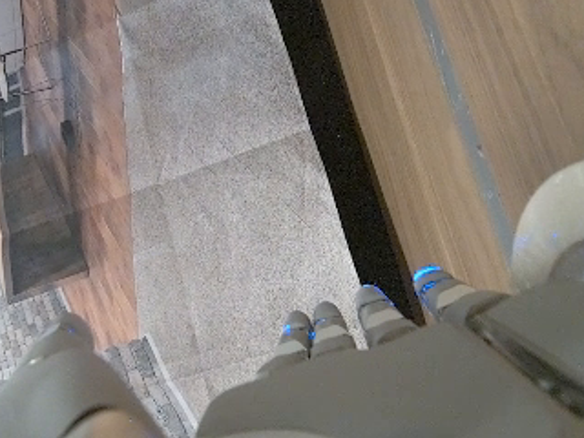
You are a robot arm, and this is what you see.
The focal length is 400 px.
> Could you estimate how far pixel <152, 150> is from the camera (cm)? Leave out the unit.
49.0
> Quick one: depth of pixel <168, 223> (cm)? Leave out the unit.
47.2
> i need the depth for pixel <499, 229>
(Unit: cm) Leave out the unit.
27.1
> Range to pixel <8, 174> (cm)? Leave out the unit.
49.2
